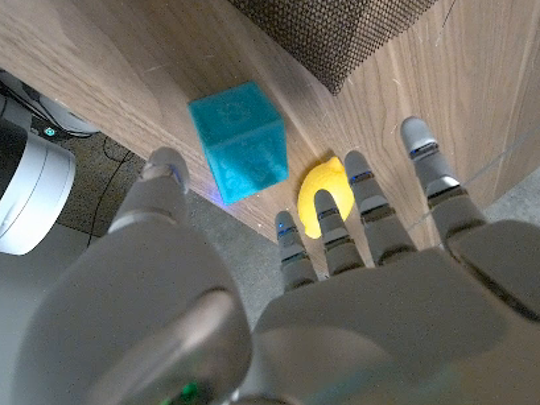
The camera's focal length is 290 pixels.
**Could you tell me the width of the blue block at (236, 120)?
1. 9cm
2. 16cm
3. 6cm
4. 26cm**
3

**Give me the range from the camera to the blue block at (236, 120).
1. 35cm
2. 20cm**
2

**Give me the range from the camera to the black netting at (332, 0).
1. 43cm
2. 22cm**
2

